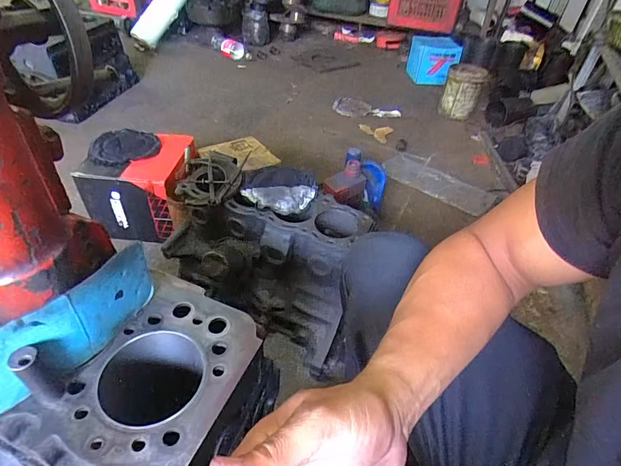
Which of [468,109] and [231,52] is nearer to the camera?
[468,109]

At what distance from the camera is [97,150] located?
0.999 m

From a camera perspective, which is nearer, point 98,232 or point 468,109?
point 98,232

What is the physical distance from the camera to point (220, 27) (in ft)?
7.669

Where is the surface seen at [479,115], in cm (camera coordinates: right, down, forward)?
(75.5, -52.6, 173.7)

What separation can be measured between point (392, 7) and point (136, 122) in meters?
1.563

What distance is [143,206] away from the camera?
3.301ft

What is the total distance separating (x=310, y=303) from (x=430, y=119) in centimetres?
122.2

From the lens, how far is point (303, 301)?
818 millimetres

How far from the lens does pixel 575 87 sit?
148.3 cm

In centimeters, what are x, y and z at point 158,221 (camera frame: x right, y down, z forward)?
(-39.5, -2.9, 100.8)

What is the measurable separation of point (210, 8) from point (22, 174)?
8.161 feet

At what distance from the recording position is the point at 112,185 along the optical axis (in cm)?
94.6

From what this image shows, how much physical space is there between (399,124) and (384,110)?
0.445 ft

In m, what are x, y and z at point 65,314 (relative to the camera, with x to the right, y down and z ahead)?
(-0.220, 0.073, 0.348)

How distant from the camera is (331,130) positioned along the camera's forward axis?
1606 millimetres

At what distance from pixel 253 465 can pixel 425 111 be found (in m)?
1.793

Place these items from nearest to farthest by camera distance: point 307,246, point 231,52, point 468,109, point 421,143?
point 307,246, point 421,143, point 468,109, point 231,52

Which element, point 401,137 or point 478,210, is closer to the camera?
point 478,210

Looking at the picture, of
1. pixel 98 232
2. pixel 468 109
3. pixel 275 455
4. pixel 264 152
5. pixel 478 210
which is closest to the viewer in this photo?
pixel 275 455

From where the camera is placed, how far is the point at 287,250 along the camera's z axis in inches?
29.93

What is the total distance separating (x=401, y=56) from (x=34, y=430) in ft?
7.452

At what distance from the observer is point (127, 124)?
5.212 feet
